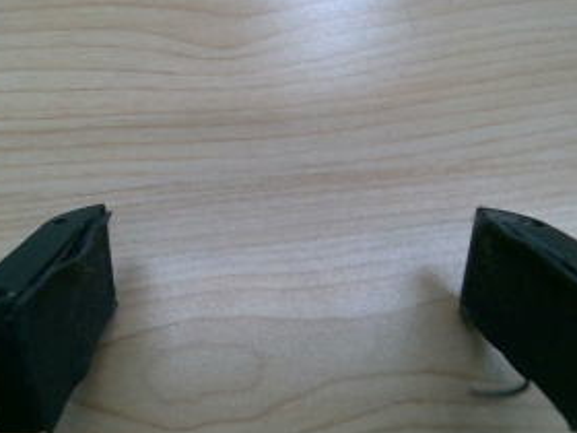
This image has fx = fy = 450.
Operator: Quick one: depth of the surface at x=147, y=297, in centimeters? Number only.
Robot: 9.6
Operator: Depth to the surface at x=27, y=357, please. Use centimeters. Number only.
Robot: 5.7
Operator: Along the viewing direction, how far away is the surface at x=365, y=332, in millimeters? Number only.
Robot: 98
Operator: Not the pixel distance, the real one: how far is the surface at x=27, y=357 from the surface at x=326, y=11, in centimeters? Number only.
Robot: 13.2
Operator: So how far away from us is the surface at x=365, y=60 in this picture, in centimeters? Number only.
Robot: 13.7
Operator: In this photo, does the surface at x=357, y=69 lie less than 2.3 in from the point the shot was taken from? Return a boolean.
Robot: false
